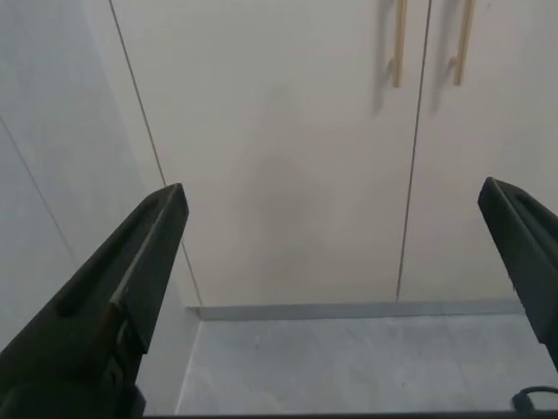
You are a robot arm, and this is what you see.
Prompt: What's the camera depth reading for point (488, 85)?
(A) 95.2 centimeters
(B) 47.8 centimeters
(C) 24.0 centimeters
Response: B

Prompt: Along the viewing direction, how far away is point (189, 46)?
(A) 47.3 centimeters
(B) 25.9 centimeters
Response: A

Prompt: Measure the straight-line distance from point (370, 368) to point (160, 109).
(A) 113.4 centimeters
(B) 227.2 centimeters
(C) 28.3 centimeters
(D) 56.6 centimeters
Response: D

Prompt: Tell me the distance between point (448, 98) and point (34, 46).
(A) 46.3 centimeters
(B) 75.8 centimeters
(C) 202.9 centimeters
(D) 124.0 centimeters
Response: A

